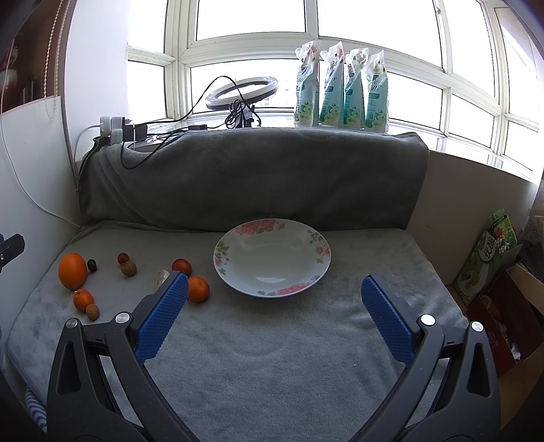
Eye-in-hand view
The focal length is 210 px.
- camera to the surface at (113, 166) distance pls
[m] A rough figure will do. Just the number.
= 0.35
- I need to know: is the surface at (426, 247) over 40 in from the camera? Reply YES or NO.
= NO.
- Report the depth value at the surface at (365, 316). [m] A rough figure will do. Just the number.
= 0.23
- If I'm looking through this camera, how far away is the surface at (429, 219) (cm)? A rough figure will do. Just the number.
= 40
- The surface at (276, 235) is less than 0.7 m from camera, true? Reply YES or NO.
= YES.
